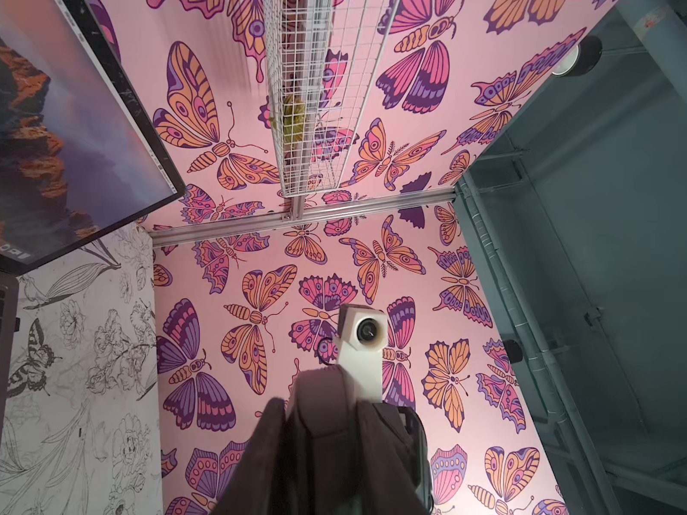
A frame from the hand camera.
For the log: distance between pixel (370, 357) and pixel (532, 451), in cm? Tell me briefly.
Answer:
About 78.4 centimeters.
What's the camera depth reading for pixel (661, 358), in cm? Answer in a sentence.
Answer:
It's 185.1 centimeters away.
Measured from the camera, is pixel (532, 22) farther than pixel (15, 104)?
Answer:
Yes
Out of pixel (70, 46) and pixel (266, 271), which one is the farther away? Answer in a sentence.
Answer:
I'd go with pixel (266, 271).
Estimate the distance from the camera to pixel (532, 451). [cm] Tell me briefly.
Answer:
Approximately 78.3 centimeters.
